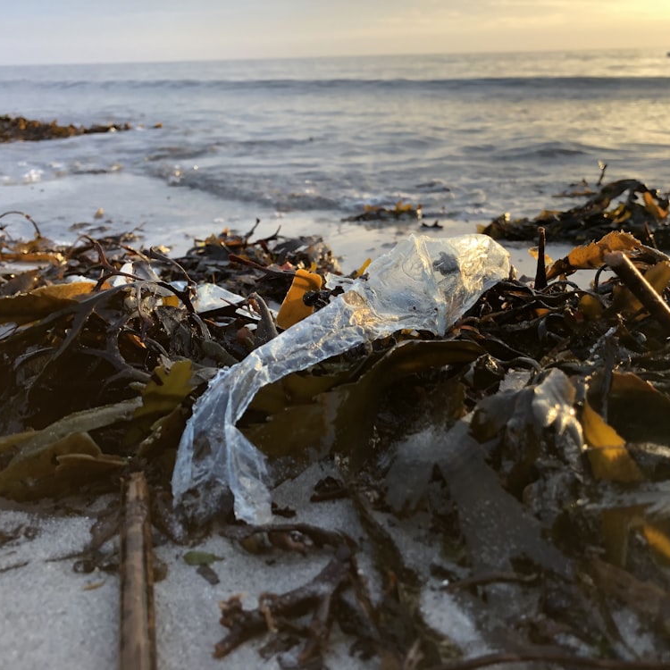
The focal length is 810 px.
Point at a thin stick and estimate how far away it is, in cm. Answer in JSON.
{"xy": [541, 263], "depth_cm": 79.0}
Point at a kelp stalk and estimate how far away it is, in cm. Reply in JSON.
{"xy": [652, 302], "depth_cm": 58.9}
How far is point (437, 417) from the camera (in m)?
0.61
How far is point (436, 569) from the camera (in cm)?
55.1
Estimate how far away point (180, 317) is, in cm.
77.9
